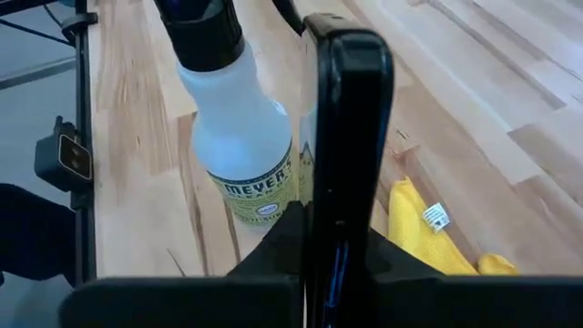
[request] Say the depth of the spray bottle located at x=241, y=137.
[reply] 174 mm
[request] At what distance from the camera does the black smartphone located at x=347, y=137 appear?
[reply] 53 mm
[request] Estimate the depth separation of the point at x=121, y=29 relative to the point at x=84, y=95.
[reply] 71 mm
[request] If I'm looking through this camera, how far away is the point at x=189, y=25?
[reply] 125 mm
